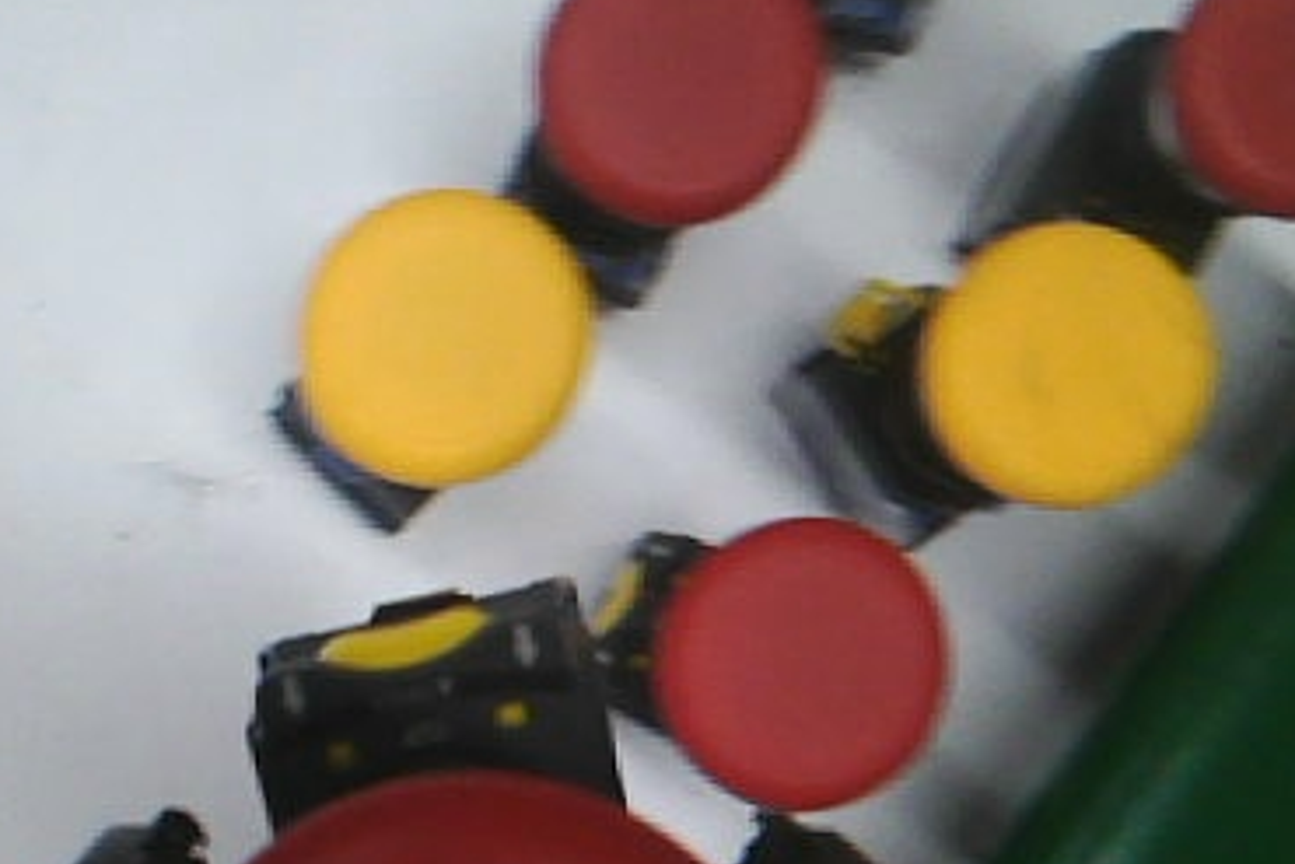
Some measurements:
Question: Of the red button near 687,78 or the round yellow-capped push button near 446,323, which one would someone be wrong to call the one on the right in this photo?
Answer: The round yellow-capped push button.

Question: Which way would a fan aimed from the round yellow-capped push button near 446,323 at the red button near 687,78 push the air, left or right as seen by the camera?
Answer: Right.

